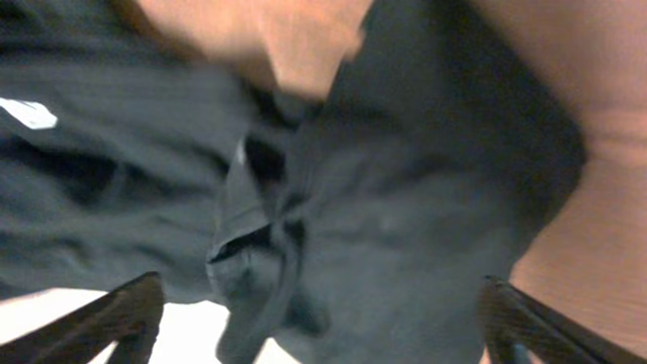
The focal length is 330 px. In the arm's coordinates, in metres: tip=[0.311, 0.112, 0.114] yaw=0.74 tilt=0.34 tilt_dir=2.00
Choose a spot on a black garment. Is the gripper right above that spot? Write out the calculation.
Black garment: at (411, 186)
Going straight down, the gripper lands at: (301, 212)
Error right in the image ≈ 0.074 m
Error up in the image ≈ 0.018 m
Image right, in the arm's axes = (cos(yaw), sin(yaw)) = (cos(0.74), sin(0.74)) = (0.738, 0.674)
Image up, in the arm's axes = (-sin(yaw), cos(yaw)) = (-0.674, 0.738)
Move = error right × image right + error up × image up = 0.074 × (0.738, 0.674) + 0.018 × (-0.674, 0.738) = (0.042, 0.063) m
Target = tip + move = (0.311, 0.112) + (0.042, 0.063) = (0.353, 0.175) m
Length of the move = √(0.042² + 0.063²) = 0.076 m
Lined up (within 0.02 m)? 0.076 ≥ 0.02, so no
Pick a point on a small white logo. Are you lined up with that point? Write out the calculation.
Small white logo: at (32, 114)
Going straight down, the gripper lands at: (301, 212)
Error right in the image ≈ -0.158 m
Error up in the image ≈ 0.063 m
Image right, in the arm's axes = (cos(yaw), sin(yaw)) = (cos(0.74), sin(0.74)) = (0.738, 0.674)
Image up, in the arm's axes = (-sin(yaw), cos(yaw)) = (-0.674, 0.738)
Move = error right × image right + error up × image up = -0.158 × (0.738, 0.674) + 0.063 × (-0.674, 0.738) = (-0.159, -0.060) m
Target = tip + move = (0.311, 0.112) + (-0.159, -0.060) = (0.152, 0.052) m
Length of the move = √((-0.159)² + (-0.060)²) = 0.170 m
Lined up (within 0.02 m)? 0.170 ≥ 0.02, so no
